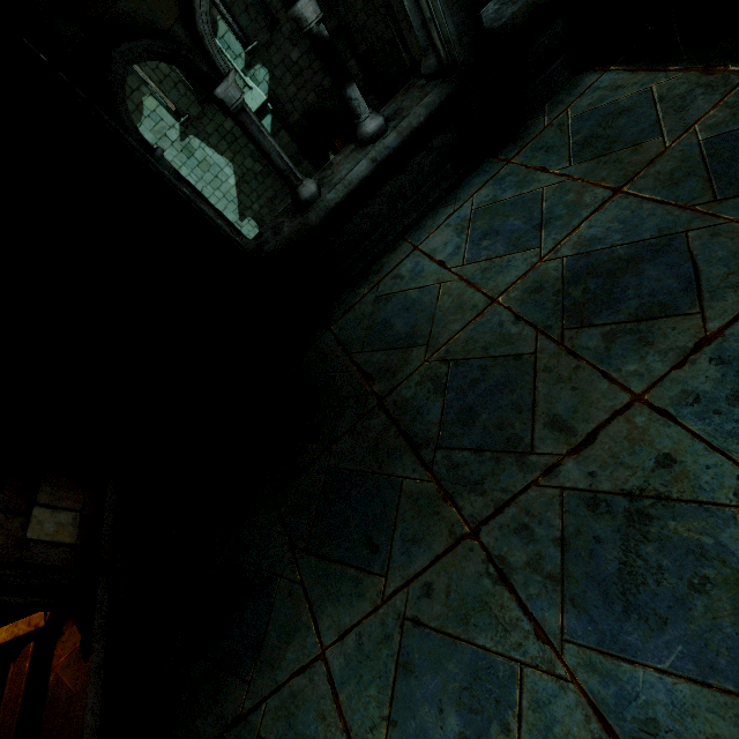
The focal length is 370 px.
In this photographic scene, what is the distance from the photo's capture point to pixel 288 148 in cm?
1282

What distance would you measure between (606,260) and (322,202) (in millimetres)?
2718

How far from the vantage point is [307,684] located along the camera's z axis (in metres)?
2.55

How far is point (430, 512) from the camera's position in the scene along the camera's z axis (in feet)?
8.79

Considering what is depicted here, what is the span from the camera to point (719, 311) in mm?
2316

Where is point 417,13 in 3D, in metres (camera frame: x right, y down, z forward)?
(0.45, -3.36, 3.48)

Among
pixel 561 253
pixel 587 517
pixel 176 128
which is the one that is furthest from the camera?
pixel 176 128

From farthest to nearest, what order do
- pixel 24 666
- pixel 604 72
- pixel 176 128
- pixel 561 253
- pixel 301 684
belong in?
pixel 176 128, pixel 604 72, pixel 24 666, pixel 561 253, pixel 301 684

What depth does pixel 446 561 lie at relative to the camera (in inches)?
96.9

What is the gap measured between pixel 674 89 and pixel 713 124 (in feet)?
2.23

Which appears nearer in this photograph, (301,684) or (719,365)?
(719,365)

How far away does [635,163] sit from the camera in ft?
10.5

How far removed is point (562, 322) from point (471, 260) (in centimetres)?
120

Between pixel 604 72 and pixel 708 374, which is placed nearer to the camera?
pixel 708 374

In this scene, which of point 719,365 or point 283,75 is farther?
point 283,75

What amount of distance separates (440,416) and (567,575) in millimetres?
1328

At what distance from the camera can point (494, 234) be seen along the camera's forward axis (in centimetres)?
368

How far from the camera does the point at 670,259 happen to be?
8.66ft

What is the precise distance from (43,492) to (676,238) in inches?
253

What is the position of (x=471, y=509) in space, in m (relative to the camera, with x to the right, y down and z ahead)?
(0.70, 0.96, 2.53)

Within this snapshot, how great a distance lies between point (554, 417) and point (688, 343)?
2.98ft

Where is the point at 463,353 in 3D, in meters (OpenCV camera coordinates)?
(0.81, -0.13, 3.19)

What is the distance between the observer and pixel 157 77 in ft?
36.4
